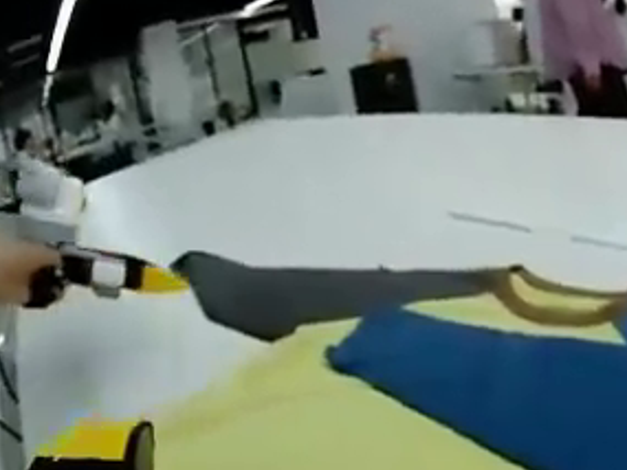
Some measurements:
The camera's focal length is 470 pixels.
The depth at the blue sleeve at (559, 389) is 26 cm.
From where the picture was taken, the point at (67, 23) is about 417 cm away.
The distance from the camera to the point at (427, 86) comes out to 285 cm.
